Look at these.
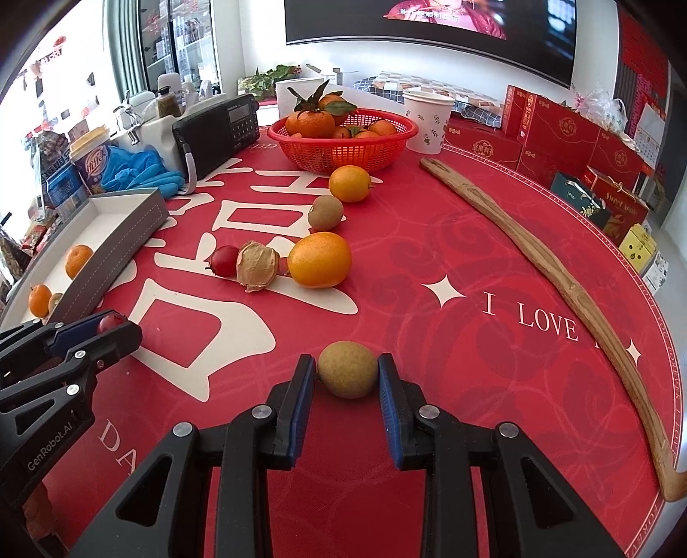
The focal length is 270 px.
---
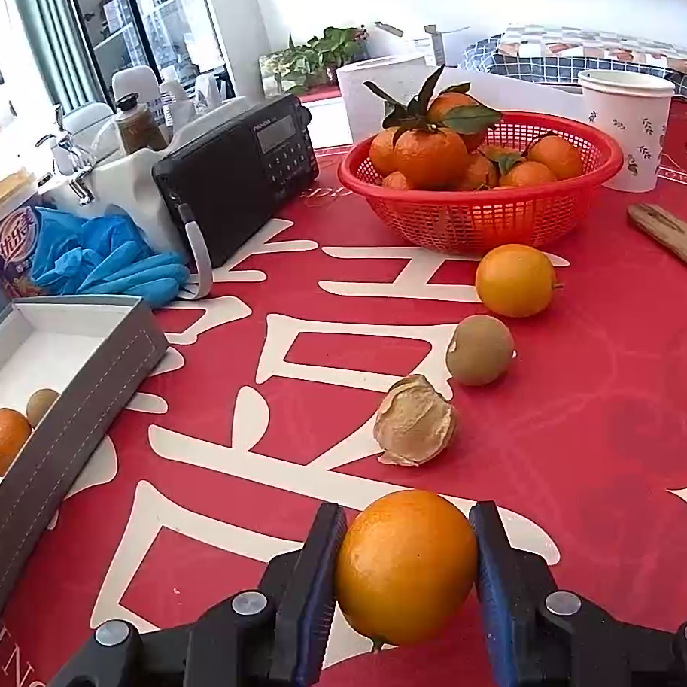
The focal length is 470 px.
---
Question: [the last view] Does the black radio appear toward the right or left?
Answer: left

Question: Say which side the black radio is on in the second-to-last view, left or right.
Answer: left

